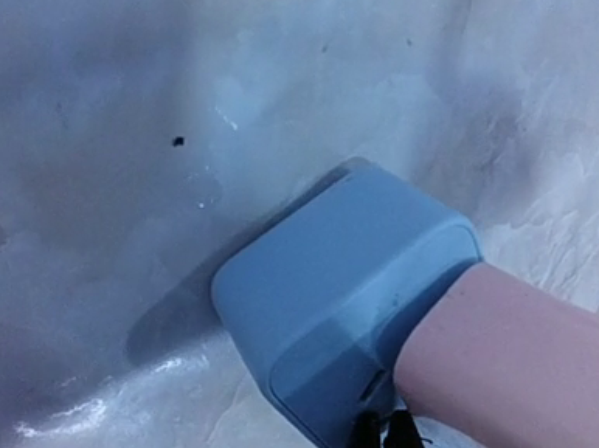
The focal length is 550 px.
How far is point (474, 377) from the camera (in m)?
0.073
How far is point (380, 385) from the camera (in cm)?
8.6
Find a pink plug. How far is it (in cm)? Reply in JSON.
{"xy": [551, 392], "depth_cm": 6.8}
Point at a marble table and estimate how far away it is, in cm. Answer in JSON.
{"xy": [186, 20], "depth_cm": 7.8}
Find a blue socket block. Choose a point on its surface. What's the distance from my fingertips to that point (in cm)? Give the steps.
Where the fingertips would meet: pixel (380, 431), depth ≈ 9.4 cm
Blue socket block: pixel (326, 292), depth ≈ 8.1 cm
Forward = object depth - fingertip depth = 8.1 - 9.4 = -1.3 cm
Right of the fingertips ≈ -0.8 cm
Down from the fingertips ≈ -3.1 cm
Total distance = √(forward² + right² + down²) = √((-1.3)² + (-0.8)² + (-3.1)²) = 3.5 cm
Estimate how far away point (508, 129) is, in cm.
14.3
